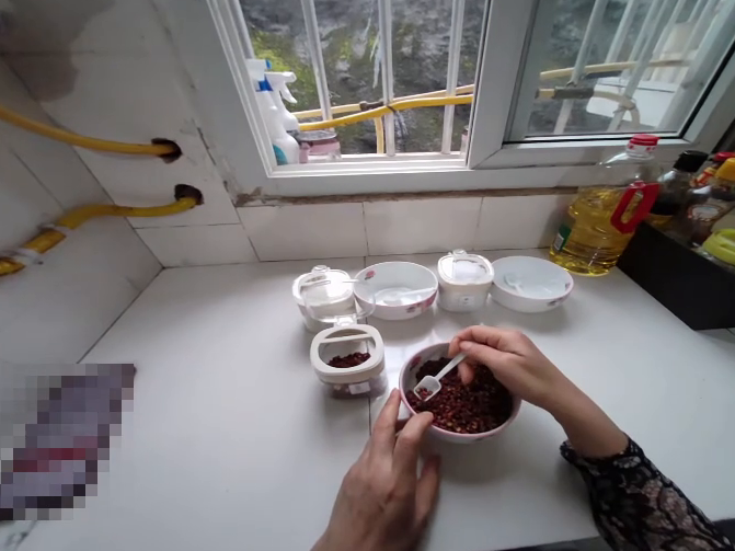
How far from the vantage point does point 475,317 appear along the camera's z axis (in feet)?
1.678

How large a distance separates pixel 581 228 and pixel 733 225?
0.678ft

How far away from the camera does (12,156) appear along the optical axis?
1.380 ft

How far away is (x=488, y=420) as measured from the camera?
1.099 ft

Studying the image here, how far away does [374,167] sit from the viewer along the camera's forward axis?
21.80 inches

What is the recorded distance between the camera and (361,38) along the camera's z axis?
6653 mm

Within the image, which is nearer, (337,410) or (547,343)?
(337,410)

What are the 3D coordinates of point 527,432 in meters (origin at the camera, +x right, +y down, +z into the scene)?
(0.154, 0.198, 0.334)

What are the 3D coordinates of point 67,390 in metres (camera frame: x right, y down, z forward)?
(-0.292, 0.147, 0.393)

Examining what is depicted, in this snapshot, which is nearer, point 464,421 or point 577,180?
point 464,421

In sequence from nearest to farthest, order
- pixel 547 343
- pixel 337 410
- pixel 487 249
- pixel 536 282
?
pixel 337 410
pixel 547 343
pixel 536 282
pixel 487 249

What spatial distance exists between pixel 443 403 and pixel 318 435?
5.14 inches

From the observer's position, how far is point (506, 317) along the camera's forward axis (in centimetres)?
49.6

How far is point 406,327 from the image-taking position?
50.6 centimetres

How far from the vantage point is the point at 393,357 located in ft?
1.546

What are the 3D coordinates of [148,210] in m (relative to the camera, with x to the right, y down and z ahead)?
(-0.318, -0.129, 0.535)

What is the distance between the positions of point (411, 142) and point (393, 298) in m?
7.703

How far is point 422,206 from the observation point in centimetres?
55.2

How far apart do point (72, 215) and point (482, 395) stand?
0.566 metres

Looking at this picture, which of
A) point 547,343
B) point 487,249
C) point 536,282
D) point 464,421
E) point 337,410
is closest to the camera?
point 464,421

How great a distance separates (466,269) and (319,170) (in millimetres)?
319

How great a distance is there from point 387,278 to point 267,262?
24.9 cm
